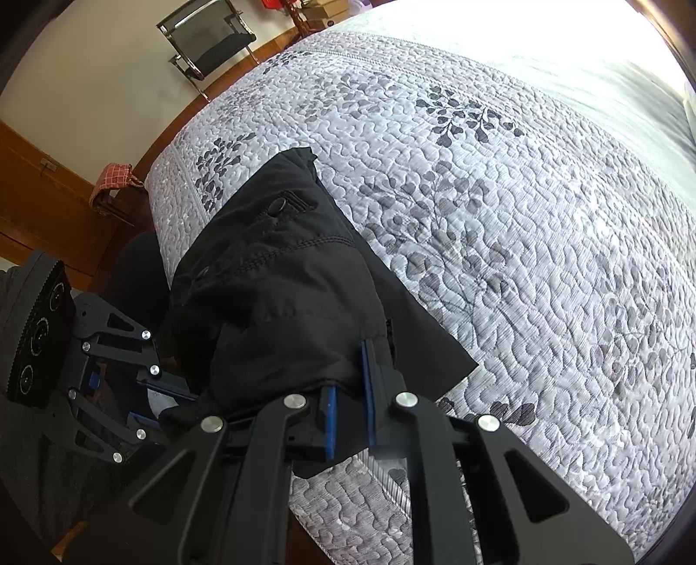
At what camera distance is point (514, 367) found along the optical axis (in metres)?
0.208

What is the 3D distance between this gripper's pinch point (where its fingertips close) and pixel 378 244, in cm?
18.9

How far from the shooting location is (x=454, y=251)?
0.877 feet

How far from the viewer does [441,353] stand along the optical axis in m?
0.231

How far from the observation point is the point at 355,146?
14.08 inches

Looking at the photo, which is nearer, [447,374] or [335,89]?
[447,374]

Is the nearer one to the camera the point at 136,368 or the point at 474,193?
the point at 136,368

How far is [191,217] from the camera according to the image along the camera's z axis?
1.415 ft

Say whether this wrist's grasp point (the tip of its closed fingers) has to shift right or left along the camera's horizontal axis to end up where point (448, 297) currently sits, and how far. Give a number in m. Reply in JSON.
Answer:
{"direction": "right", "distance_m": 0.098}

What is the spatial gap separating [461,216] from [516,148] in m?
0.161

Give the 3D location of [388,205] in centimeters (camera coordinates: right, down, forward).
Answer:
(4.7, -9.5, 30.7)

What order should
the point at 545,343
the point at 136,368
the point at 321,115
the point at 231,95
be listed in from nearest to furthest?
the point at 136,368
the point at 545,343
the point at 321,115
the point at 231,95

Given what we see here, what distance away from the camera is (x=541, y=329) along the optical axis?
8.36 inches

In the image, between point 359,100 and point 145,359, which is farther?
point 359,100

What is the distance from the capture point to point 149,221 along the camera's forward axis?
4.699 ft

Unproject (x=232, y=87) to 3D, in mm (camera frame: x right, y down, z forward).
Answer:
(-358, -604, 592)

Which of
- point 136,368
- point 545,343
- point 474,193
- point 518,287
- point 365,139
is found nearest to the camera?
point 136,368

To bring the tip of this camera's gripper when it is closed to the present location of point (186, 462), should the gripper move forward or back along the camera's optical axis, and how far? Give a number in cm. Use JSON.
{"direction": "back", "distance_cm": 8.6}

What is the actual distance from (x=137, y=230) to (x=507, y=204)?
2.135m

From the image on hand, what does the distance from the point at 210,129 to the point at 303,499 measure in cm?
75.4

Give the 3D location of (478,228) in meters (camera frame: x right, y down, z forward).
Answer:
(0.144, -0.062, 0.268)

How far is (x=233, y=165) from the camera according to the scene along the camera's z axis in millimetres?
424

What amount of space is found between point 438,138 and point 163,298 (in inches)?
22.68

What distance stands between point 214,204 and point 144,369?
360mm

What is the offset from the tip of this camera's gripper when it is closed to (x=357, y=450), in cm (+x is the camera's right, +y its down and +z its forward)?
(0.7, 12.3, 9.0)

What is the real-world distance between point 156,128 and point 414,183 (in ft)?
7.863

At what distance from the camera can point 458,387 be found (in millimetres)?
220
